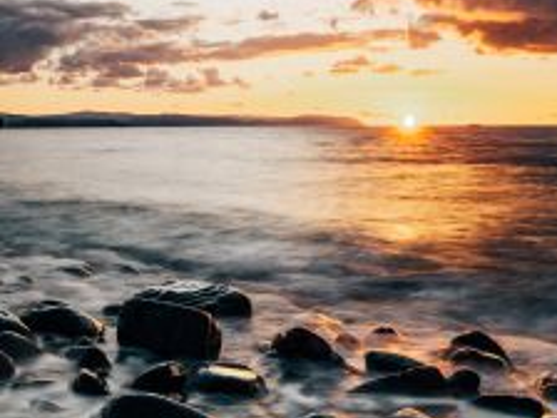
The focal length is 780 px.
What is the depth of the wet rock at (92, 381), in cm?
605.5
